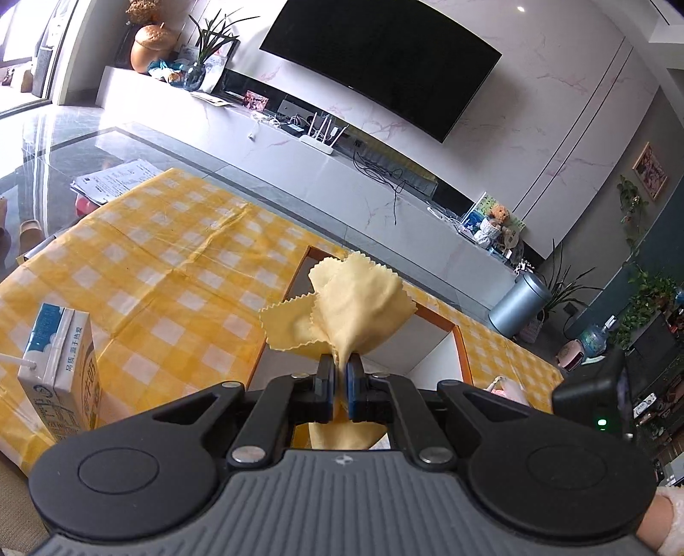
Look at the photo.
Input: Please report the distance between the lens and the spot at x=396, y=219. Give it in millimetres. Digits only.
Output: 1758
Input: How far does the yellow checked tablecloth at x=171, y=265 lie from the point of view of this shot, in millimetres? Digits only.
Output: 370
